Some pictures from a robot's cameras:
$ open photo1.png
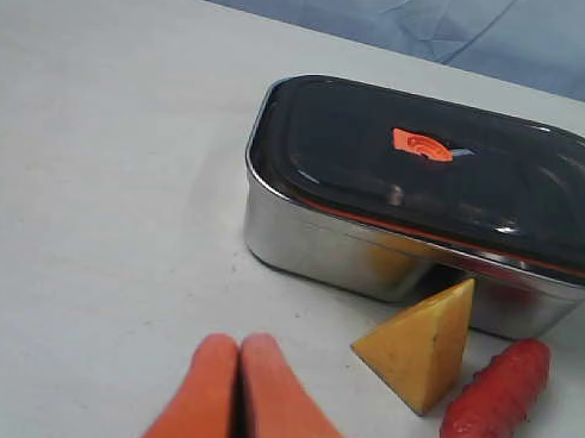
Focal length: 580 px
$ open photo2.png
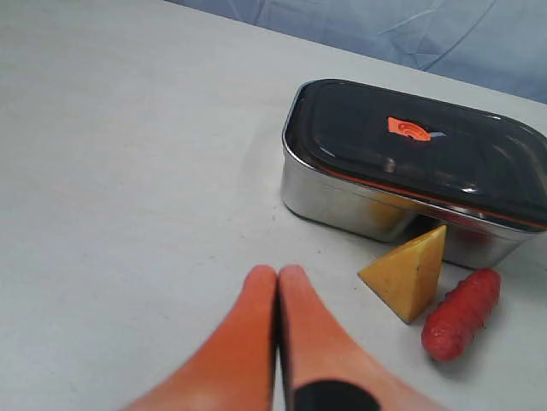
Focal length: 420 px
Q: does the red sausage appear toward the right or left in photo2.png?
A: Right
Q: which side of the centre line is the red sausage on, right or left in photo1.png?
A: Right
